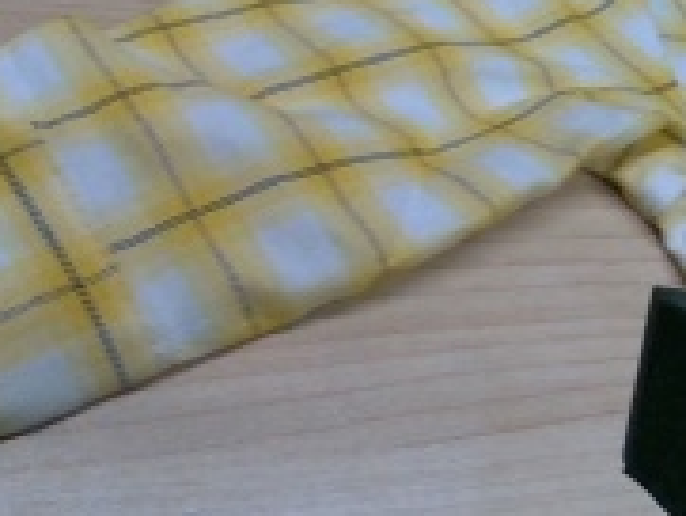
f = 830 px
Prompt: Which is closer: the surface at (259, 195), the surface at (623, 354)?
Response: surface at (259, 195)

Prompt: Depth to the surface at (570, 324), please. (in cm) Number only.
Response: 19.1

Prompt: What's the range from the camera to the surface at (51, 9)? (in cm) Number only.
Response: 19.4

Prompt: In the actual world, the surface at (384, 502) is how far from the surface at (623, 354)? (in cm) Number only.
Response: 7.0

